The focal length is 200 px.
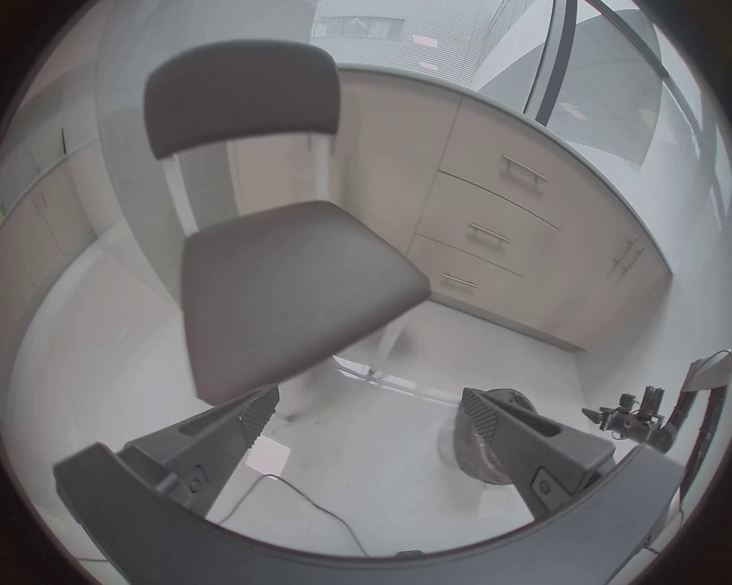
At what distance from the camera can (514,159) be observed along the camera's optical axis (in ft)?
1.302

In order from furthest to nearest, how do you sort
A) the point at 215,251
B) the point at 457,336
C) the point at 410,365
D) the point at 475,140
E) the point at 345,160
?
the point at 457,336 → the point at 410,365 → the point at 345,160 → the point at 475,140 → the point at 215,251

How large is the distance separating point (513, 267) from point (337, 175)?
70.3 cm

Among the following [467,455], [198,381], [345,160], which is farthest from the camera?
[345,160]

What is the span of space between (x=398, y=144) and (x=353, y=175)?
17.2 cm

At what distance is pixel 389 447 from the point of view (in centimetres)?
50.0

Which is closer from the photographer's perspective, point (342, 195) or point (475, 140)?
point (475, 140)

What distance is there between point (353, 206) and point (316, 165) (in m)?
0.231

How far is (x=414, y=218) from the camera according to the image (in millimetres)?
627

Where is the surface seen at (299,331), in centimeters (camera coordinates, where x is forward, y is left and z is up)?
(22.5, 7.9, -4.6)

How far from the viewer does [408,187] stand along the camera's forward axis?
1.833 ft

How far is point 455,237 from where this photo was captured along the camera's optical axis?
63.0 cm

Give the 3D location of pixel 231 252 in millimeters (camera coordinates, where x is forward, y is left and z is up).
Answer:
(293, 229, 69)

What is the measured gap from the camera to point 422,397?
62.3 cm

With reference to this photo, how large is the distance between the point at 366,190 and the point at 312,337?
0.544m

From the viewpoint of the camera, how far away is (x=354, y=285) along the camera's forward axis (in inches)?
11.33

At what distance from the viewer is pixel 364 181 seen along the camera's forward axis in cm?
58.2

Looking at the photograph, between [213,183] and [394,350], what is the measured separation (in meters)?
0.976

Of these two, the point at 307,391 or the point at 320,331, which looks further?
the point at 307,391

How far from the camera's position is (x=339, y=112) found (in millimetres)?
346

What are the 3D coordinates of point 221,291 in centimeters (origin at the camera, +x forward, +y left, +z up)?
(24.0, 20.3, 0.1)

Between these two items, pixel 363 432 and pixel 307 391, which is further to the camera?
pixel 307 391

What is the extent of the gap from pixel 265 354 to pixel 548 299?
1.000 m
